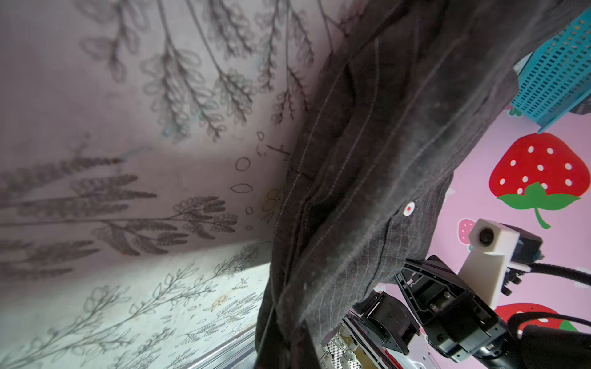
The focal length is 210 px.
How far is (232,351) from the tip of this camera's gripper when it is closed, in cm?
16.9

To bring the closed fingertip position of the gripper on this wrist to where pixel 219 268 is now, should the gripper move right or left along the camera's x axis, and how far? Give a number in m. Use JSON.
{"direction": "left", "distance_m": 0.035}

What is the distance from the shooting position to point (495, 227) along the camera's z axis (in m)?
0.218

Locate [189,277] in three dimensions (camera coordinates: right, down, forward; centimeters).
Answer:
(-4.6, 3.7, 9.6)

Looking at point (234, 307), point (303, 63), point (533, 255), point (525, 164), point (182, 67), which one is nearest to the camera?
point (182, 67)

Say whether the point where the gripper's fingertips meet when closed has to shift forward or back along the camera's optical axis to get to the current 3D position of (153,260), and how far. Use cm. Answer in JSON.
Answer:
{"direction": "back", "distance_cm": 1.7}

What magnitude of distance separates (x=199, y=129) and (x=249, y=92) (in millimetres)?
18

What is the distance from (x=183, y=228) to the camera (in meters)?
0.077

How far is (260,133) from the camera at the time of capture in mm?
75

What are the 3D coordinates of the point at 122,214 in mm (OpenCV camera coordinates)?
(-47, 6, 59)

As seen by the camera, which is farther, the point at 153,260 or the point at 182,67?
the point at 153,260

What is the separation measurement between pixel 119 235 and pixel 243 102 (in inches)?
2.08

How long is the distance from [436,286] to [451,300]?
0.017 metres

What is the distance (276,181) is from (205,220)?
0.035 meters

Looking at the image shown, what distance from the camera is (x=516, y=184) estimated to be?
538mm

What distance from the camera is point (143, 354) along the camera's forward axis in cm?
10.9

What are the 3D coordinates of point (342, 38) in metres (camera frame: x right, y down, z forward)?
(0.019, -0.050, 0.072)

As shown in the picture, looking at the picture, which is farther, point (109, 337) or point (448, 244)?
point (448, 244)

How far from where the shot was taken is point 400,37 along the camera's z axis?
62mm

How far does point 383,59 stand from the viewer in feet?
0.214

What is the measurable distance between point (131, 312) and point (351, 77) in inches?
4.77

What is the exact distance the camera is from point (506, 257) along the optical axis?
0.685ft

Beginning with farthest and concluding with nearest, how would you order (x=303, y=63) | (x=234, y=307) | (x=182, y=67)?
(x=234, y=307)
(x=303, y=63)
(x=182, y=67)

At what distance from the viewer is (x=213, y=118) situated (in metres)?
0.060

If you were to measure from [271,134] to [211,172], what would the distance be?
1.00 inches

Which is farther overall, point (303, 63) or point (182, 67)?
point (303, 63)

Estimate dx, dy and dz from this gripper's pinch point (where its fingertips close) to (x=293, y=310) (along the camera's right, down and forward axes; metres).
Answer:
(0.003, -0.011, -0.019)
